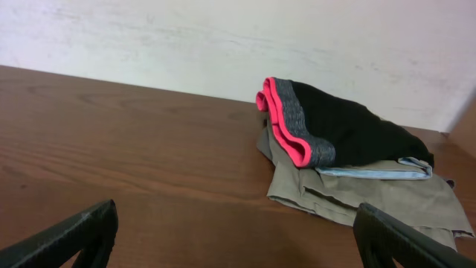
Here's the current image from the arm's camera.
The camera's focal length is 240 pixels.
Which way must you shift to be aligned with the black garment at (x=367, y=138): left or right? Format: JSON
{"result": "right"}

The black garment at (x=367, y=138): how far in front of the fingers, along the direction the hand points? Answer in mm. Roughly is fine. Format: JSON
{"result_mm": 273}

